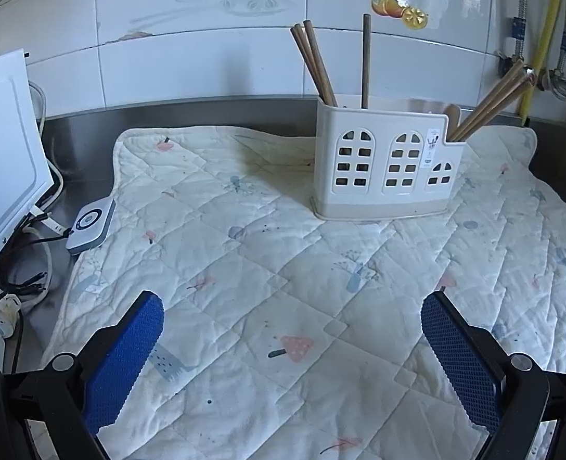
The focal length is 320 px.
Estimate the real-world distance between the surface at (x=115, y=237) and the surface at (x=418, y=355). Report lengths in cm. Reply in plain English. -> Measured point to point, the surface at (x=115, y=237) and the surface at (x=418, y=355) are 35.5 centimetres apart.
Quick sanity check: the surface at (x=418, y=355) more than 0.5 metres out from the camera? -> no
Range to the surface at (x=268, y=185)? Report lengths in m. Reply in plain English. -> The surface at (x=268, y=185) lies at roughly 0.465 metres from the camera.
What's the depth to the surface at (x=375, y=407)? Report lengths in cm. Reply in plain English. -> The surface at (x=375, y=407) is at a depth of 20.9 centimetres.
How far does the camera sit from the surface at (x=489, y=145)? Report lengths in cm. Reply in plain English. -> The z-distance from the camera to the surface at (x=489, y=145) is 50.0 centimetres.
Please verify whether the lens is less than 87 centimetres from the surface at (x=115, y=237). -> yes
